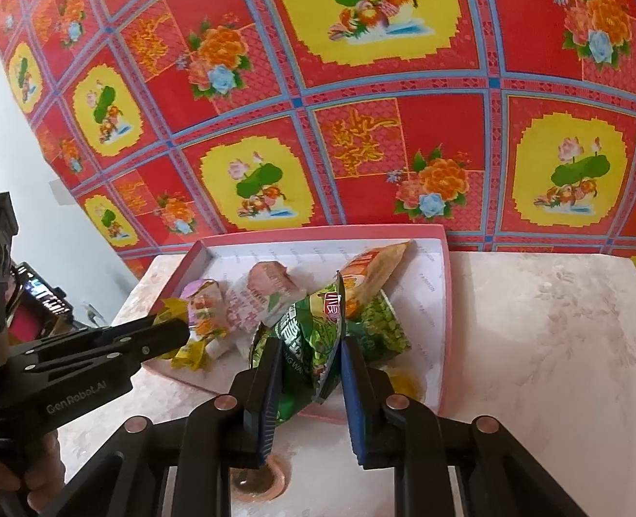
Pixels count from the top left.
The spot at [267, 320] — depth (mm)? Number only. 225
distance from the spot at [267, 320] to the spot at [364, 94] (mm)? Number only. 185
Let me know the depth of the spot at [394, 401]. (in mm) Number only. 75
